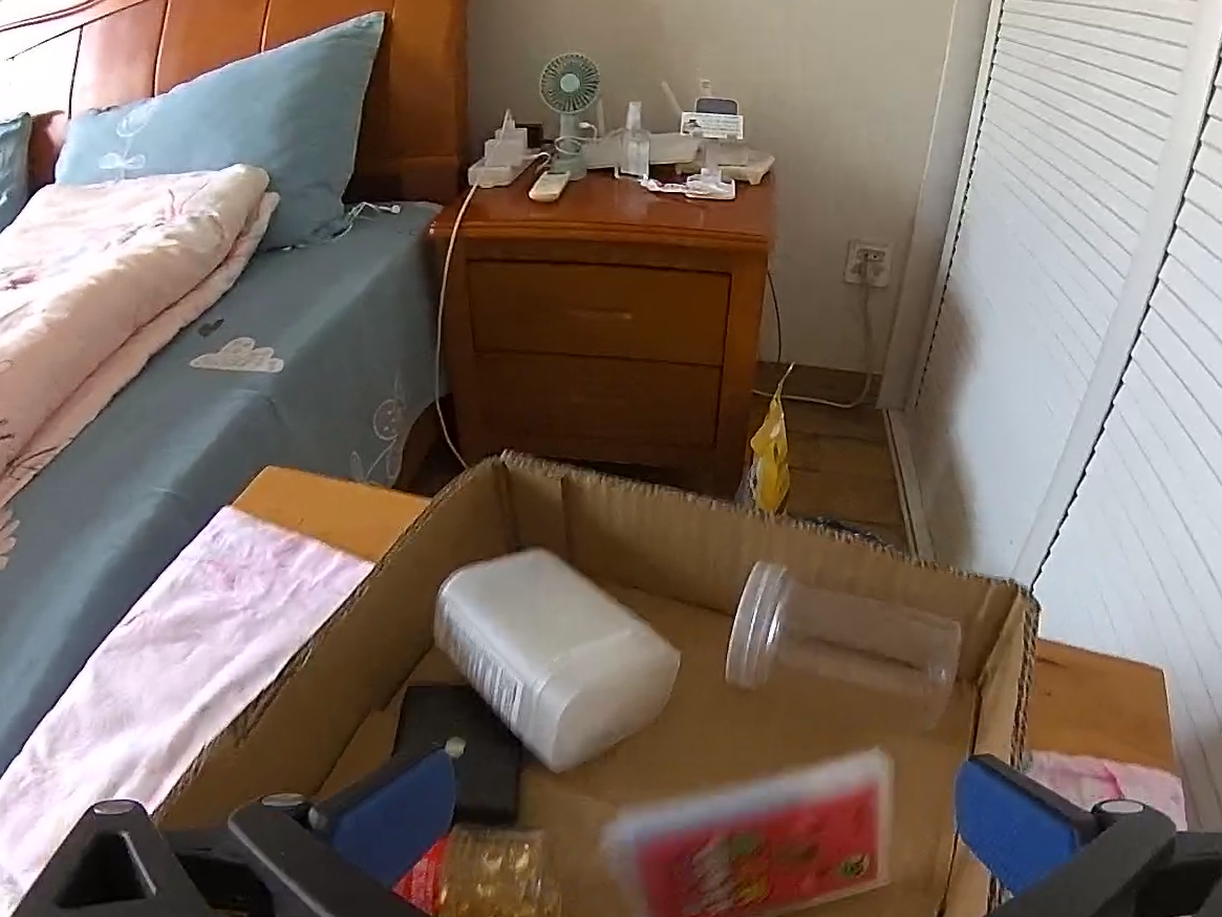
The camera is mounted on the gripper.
Prompt: If the picture were gradually cropped from its left side, which of the white plastic bottle at 556,657 or the red card pack at 758,856 would survive longer?
Response: the red card pack

Prompt: If the white plastic bottle at 556,657 and the red card pack at 758,856 swapped places, which way would the red card pack at 758,856 have to move across the image, right or left?
Response: left

